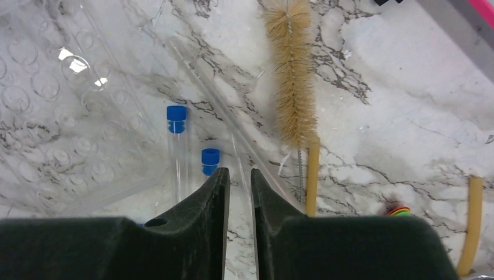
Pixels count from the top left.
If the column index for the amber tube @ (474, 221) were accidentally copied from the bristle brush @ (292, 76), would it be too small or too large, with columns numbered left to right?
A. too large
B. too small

B

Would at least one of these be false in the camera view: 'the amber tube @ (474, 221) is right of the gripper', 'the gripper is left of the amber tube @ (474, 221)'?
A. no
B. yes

A

